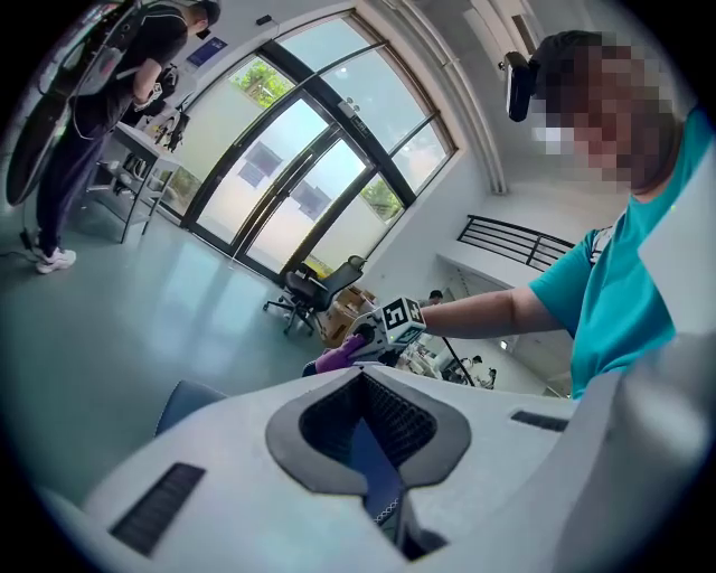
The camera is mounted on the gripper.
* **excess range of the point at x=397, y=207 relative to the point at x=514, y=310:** 2.7 metres
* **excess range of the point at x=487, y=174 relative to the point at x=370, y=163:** 0.6 metres
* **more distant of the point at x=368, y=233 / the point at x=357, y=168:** the point at x=368, y=233
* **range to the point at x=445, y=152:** 2.9 metres
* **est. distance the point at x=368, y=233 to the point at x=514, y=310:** 2.8 metres
